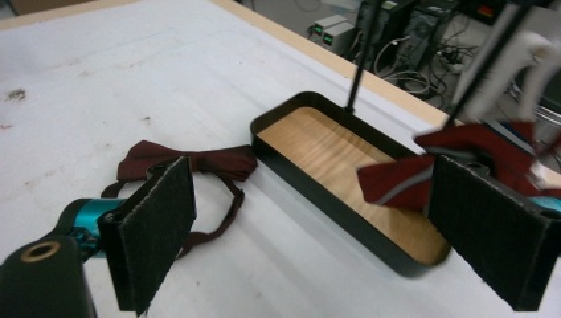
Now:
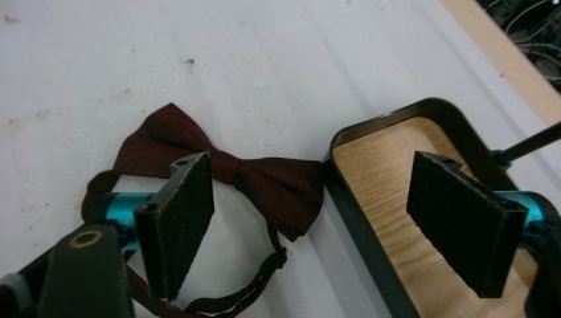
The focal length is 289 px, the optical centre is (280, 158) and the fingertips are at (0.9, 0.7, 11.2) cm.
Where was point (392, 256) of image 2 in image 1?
[310, 177]
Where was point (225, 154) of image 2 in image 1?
[188, 152]
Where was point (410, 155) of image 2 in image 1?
[303, 127]
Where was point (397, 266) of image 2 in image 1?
[315, 181]
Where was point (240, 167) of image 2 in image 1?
[199, 155]
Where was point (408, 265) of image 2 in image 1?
[321, 179]
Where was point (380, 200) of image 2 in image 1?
[293, 152]
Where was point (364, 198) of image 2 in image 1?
[285, 153]
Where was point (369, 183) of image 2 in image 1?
[283, 146]
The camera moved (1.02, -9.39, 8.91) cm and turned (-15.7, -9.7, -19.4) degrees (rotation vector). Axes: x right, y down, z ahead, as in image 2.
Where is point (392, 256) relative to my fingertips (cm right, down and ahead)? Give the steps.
Match in image 1: (310, 177)
Lens distortion: small
With the camera's turn undone = (310, 177) rotated by (15.7, 9.7, 19.4) degrees = (366, 116)
Disparity in y = 116 - 256 = -140 px
Pixels from centre = 116 - 158 = -42 px
Depth = (focal length * move down - pixels from centre * move ahead) / disparity = (289 * (-9.39) - (-42) * 8.91) / (-140) = (-2713.71 - (-374.22)) / (-140) = -2339.49 / (-140) = 16.7 cm
Right of the camera = (x - centre x) * depth / focal length = (392 - 280) * 16.7 / 289 = 6.5 cm
Down from the camera = (y - centre y) * depth / focal length = (256 - 158) * 16.7 / 289 = 5.7 cm
Offset = (right, down, depth) - fingertips = (6.5, 5.7, 16.7) - (0.9, 0.7, 11.2) = (5.6, 5.0, 5.5) cm
Would the fingertips close on that exact spot? no
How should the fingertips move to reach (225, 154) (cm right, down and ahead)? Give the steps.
Match in image 1: (188, 152)
Lens distortion: small
With the camera's turn undone = (188, 152) rotated by (15.7, 9.7, 19.4) degrees = (256, 50)
Disparity in y = 50 - 154 = -104 px
Pixels from centre = 50 - 158 = -108 px
Depth = (focal length * move down - pixels from centre * move ahead) / disparity = (289 * (-9.39) - (-108) * 8.91) / (-104) = (-2713.71 - (-962.28)) / (-104) = -1751.43 / (-104) = 16.8 cm
Right of the camera = (x - centre x) * depth / focal length = (225 - 280) * 16.8 / 289 = -3.2 cm
Down from the camera = (y - centre y) * depth / focal length = (154 - 158) * 16.8 / 289 = -0.2 cm
Offset = (right, down, depth) - fingertips = (-3.2, -0.2, 16.8) - (0.9, 0.7, 11.2) = (-4.1, -0.9, 5.6) cm
Would the fingertips close on that exact spot? no
